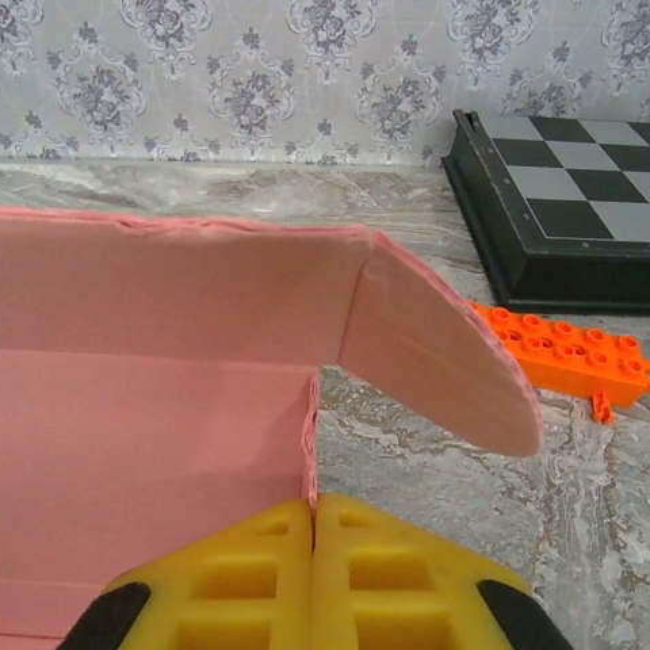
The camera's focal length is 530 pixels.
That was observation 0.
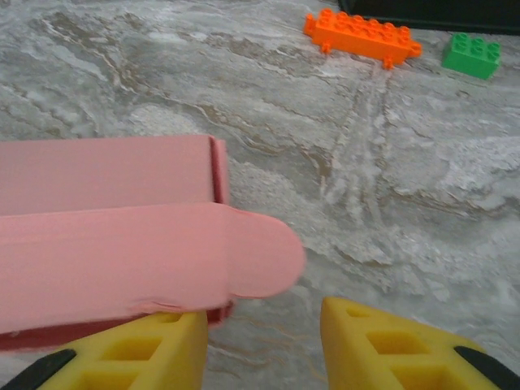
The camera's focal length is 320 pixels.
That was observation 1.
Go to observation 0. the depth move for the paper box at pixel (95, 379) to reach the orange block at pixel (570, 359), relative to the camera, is farther
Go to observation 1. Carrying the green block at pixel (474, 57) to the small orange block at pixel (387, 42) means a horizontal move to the left in the frame.
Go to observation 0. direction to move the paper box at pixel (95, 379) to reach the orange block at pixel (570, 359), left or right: right
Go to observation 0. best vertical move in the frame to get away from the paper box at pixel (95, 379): down
